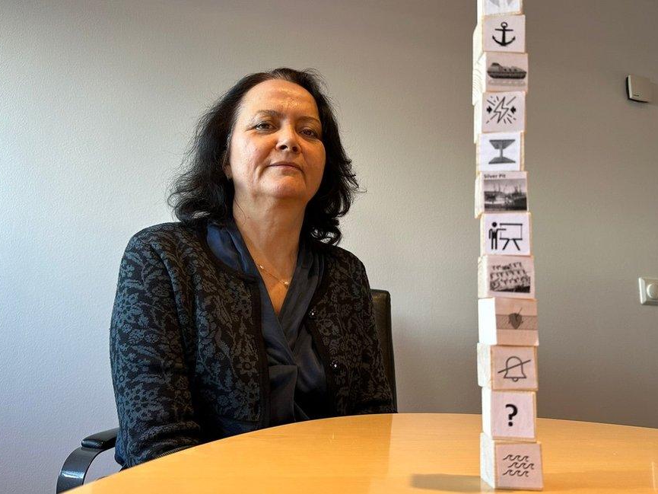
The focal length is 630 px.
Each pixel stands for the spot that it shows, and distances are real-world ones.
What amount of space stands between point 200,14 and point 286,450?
73.3 inches

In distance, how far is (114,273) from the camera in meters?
2.05

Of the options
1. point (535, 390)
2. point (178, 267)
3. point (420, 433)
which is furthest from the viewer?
point (178, 267)

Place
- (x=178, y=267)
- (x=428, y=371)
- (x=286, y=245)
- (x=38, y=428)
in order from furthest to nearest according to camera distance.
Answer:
(x=428, y=371)
(x=38, y=428)
(x=286, y=245)
(x=178, y=267)

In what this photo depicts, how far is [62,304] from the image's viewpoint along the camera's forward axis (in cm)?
199

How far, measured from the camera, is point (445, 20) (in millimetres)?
2582

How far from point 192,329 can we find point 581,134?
204cm

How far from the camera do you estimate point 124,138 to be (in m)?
2.11

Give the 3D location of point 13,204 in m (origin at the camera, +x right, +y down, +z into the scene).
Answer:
(-1.00, -0.13, 1.98)

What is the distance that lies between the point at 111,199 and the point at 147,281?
0.90m

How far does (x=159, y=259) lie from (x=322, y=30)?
1404 mm

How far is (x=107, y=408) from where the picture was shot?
2.01m

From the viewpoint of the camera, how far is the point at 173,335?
1238 mm

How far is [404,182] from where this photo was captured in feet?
8.00

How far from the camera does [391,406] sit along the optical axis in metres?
1.56

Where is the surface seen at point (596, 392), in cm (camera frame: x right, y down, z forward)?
(106, 58, 255)

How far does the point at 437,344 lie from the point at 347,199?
80 cm

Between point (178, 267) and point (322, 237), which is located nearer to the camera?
point (178, 267)

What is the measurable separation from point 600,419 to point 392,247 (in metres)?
1.09

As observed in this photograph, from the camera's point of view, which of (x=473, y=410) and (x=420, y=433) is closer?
(x=420, y=433)

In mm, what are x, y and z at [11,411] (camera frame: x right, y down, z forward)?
(-966, 500, 1907)

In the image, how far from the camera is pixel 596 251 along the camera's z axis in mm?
2650

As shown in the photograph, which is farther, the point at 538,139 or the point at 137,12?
the point at 538,139
